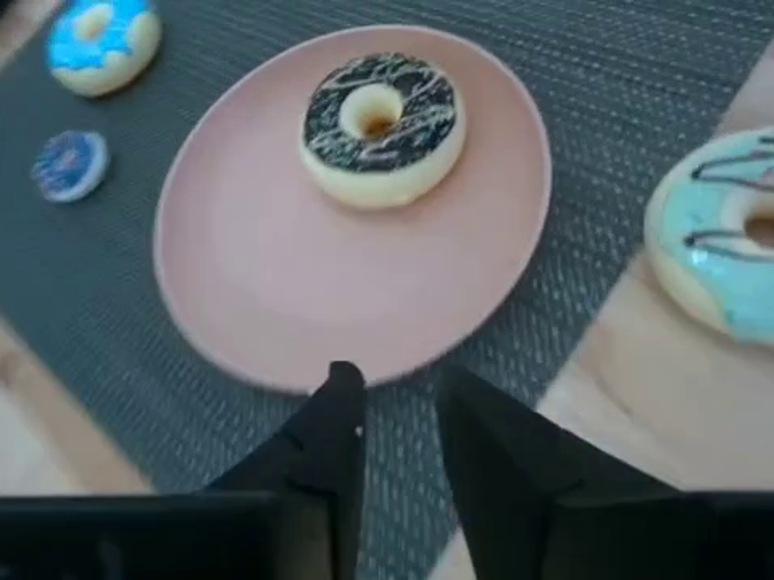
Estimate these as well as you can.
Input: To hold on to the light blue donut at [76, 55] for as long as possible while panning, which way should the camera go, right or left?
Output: left
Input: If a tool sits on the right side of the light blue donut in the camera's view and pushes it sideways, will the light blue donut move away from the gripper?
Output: yes
